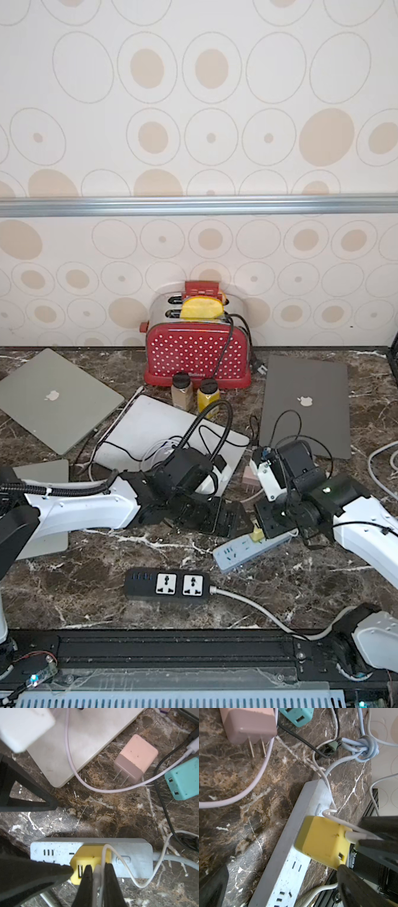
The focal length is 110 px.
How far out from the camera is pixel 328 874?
0.258 meters

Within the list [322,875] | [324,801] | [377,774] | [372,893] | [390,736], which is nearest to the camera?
[372,893]

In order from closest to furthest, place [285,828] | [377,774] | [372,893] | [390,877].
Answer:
1. [372,893]
2. [285,828]
3. [390,877]
4. [377,774]

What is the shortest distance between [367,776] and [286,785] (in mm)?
351

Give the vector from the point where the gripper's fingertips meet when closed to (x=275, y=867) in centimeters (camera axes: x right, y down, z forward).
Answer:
(-1.1, 1.2, 2.7)

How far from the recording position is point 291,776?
154 millimetres

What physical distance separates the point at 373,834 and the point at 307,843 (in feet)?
0.184

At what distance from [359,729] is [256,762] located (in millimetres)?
329

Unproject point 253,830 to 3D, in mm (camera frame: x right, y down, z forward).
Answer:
(-50, 24, 117)

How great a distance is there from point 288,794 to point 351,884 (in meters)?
0.108

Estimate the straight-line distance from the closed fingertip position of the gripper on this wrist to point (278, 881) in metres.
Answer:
0.029

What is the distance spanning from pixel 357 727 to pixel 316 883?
362mm

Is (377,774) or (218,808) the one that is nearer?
(218,808)

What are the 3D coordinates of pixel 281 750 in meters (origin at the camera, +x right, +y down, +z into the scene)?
(-0.022, -0.066, 0.138)

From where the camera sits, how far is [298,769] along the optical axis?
0.163m

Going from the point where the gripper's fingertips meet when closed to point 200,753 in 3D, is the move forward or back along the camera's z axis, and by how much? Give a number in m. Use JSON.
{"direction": "back", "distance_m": 0.017}

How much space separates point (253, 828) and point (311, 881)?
0.513 ft

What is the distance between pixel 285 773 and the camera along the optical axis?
0.145 m

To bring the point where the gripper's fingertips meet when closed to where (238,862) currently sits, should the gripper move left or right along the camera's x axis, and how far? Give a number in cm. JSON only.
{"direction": "left", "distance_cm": 4.7}

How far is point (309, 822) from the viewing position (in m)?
0.130

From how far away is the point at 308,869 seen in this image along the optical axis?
200 mm

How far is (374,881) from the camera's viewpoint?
27.6 cm

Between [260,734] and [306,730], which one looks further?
[306,730]

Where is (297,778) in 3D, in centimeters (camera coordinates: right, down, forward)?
(-0.2, -3.9, 16.3)

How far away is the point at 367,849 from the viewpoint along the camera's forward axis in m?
0.093

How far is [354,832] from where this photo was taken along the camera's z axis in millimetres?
106

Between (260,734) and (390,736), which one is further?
(390,736)
